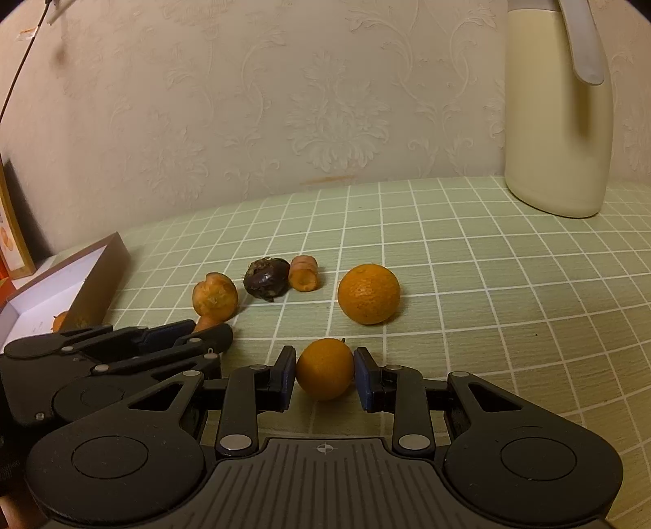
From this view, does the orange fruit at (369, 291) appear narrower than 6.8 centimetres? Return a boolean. True
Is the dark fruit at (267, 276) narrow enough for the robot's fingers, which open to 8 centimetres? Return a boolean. True
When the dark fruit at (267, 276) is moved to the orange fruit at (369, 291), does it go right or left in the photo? Right
